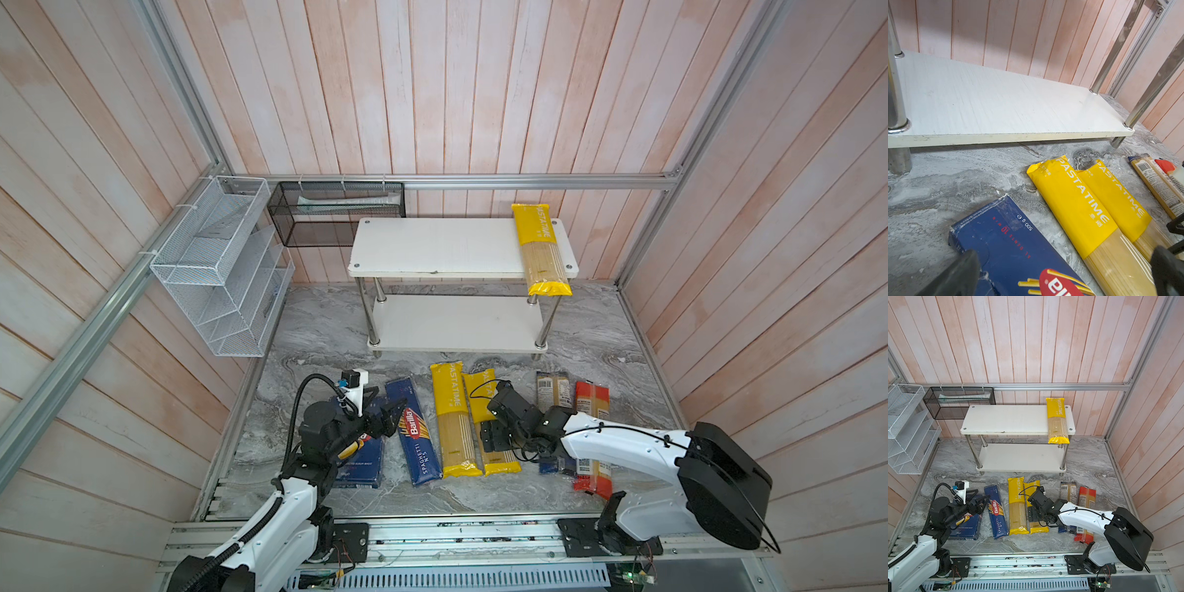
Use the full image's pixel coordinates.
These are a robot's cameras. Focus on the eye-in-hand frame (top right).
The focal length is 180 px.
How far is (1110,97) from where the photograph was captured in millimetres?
810

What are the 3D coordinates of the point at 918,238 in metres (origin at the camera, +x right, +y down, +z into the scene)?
(-0.120, 0.089, 0.203)

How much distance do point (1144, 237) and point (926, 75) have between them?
412 mm

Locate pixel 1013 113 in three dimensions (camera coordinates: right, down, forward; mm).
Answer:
(-35, -52, 305)

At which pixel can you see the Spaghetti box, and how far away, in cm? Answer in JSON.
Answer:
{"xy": [1013, 250], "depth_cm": 17.9}

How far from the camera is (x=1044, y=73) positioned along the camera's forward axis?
649 millimetres

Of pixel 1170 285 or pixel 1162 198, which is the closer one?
pixel 1170 285

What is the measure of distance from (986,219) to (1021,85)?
27.6 centimetres

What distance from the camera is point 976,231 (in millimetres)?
187

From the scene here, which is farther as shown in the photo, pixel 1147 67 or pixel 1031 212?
pixel 1147 67

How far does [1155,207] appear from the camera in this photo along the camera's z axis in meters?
0.353

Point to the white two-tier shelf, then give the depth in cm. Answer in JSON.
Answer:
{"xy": [992, 103], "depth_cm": 30.5}

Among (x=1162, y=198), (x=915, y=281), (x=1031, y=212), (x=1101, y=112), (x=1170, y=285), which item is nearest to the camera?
(x=1170, y=285)

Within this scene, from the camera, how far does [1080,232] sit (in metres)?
0.234

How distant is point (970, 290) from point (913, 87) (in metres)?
0.263

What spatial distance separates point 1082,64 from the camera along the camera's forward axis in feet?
2.288

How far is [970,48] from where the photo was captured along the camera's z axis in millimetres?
508

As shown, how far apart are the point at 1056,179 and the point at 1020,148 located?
0.334 feet

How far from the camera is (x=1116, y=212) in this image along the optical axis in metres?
0.281
